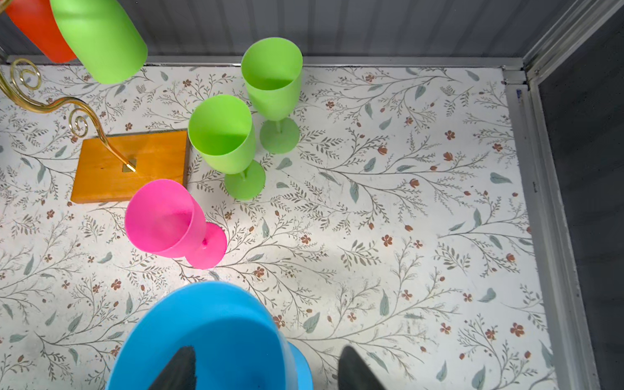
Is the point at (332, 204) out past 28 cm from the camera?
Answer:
Yes.
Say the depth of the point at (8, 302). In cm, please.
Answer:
39.9 cm.
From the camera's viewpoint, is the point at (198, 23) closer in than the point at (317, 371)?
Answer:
No.
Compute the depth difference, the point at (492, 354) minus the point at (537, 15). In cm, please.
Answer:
-12.1 cm.
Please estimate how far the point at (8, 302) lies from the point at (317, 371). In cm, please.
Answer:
53.1 cm.
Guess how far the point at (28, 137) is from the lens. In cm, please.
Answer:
50.4 cm.
